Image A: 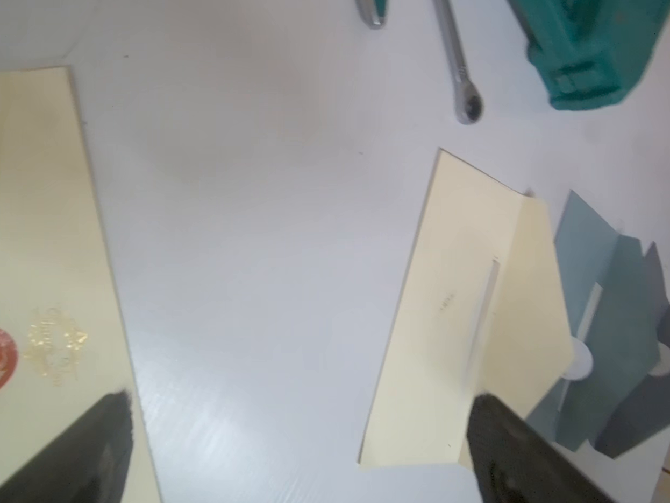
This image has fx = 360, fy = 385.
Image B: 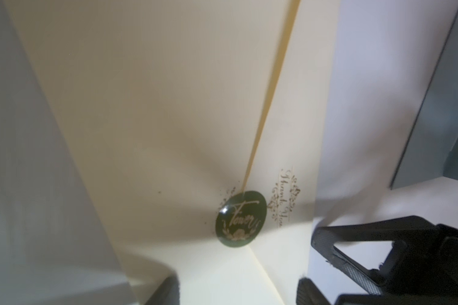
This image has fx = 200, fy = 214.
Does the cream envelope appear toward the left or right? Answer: left
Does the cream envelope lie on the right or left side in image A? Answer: right
